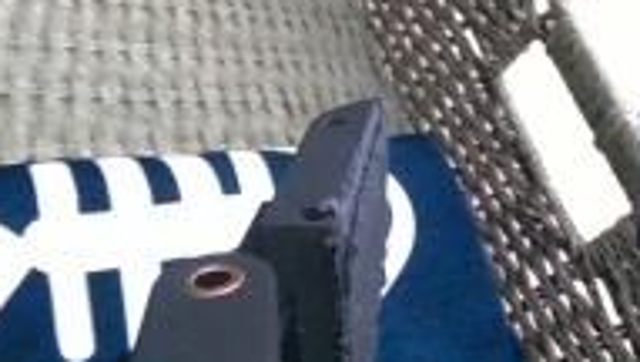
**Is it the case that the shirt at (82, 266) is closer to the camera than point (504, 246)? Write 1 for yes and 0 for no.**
1

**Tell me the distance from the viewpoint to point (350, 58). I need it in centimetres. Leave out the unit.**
37.4

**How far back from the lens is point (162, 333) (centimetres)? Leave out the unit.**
6.7

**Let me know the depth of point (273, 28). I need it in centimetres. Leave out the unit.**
36.3

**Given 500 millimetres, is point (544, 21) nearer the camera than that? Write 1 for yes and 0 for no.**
1

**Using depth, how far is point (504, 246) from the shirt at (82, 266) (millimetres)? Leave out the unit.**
168

